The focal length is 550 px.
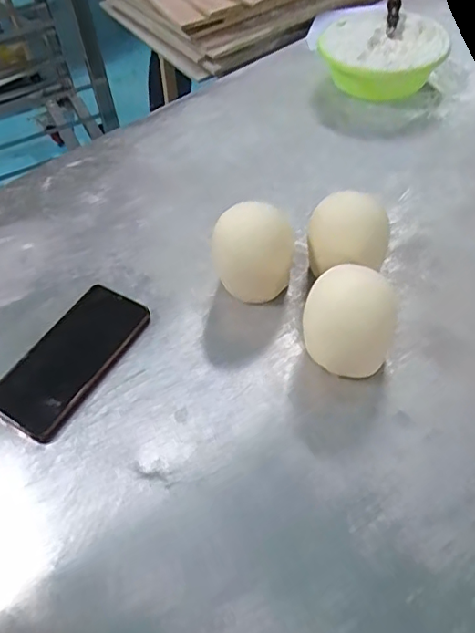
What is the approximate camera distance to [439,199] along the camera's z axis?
0.625 metres

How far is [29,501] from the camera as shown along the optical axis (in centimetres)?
43.6

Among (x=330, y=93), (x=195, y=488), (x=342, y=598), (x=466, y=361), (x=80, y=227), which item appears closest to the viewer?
(x=342, y=598)

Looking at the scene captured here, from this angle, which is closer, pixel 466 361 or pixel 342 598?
pixel 342 598

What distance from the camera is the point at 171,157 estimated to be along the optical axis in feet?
2.275

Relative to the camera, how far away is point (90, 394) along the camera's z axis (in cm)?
48.7

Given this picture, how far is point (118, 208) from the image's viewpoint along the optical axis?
0.646 m

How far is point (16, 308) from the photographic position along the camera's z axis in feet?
1.843

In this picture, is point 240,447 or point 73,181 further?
point 73,181

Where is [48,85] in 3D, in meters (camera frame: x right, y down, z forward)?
(-0.672, -0.823, 1.888)

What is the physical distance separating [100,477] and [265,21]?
0.776 m

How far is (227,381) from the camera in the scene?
0.495m

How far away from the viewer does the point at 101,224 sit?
24.92 inches

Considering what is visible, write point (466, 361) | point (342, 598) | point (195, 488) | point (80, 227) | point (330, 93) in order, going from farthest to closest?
1. point (330, 93)
2. point (80, 227)
3. point (466, 361)
4. point (195, 488)
5. point (342, 598)

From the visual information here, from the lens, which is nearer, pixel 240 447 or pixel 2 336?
pixel 240 447

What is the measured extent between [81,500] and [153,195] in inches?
14.52

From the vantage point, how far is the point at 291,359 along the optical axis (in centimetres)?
50.4

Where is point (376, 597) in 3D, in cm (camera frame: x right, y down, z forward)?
(9.4, 18.9, 38.1)

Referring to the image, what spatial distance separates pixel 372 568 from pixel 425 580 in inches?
1.40

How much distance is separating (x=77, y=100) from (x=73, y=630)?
183.1 centimetres

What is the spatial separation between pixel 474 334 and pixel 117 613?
37.5 cm

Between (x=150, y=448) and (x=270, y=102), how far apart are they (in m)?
0.526

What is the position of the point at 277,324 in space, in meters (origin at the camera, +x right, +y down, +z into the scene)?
(0.038, 0.007, 0.529)
